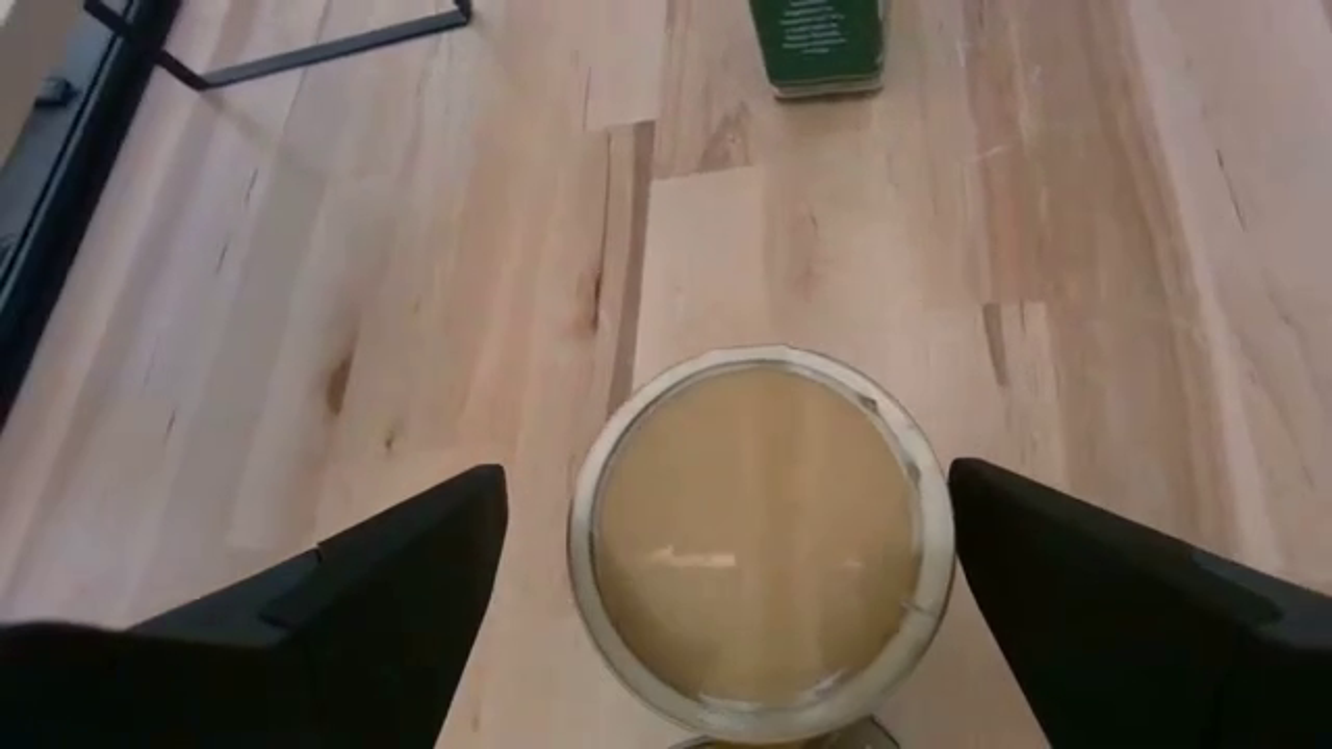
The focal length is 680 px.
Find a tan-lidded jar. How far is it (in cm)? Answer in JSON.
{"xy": [760, 519], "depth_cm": 9.7}
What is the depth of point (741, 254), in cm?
24.5
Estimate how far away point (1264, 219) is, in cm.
19.3
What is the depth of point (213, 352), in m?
0.320
